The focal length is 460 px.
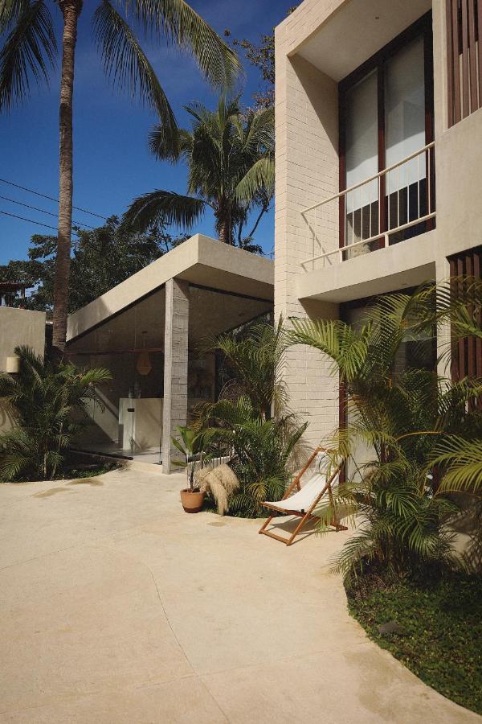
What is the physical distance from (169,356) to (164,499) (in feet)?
8.90

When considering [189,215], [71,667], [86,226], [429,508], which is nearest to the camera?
[71,667]

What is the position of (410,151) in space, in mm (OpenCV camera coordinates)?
(2255, -2801, 6172)

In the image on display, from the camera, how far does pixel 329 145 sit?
7227 millimetres

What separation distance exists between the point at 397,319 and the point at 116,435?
24.0 ft

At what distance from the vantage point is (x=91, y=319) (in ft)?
32.1

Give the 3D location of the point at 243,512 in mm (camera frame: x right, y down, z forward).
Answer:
(36, 1907, 5891)

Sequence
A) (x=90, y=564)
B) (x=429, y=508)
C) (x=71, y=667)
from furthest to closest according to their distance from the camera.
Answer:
(x=90, y=564), (x=429, y=508), (x=71, y=667)

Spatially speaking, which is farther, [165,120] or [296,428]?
[165,120]

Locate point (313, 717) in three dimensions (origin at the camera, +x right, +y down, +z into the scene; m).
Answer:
(0.35, 1.71, 2.23)

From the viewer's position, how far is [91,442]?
32.3 ft

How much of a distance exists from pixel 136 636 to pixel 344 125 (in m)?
7.36

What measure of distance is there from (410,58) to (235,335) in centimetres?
578

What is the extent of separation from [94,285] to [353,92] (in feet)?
44.6

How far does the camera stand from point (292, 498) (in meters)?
5.18

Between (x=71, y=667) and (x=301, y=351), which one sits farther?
(x=301, y=351)

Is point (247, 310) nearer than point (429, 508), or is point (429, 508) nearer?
point (429, 508)

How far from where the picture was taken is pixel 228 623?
3.14 m

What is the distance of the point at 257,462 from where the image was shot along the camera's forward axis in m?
6.25

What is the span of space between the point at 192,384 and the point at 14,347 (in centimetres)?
333

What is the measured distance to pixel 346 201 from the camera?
719 centimetres

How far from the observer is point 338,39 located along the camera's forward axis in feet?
21.1

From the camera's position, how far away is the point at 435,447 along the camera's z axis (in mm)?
3320
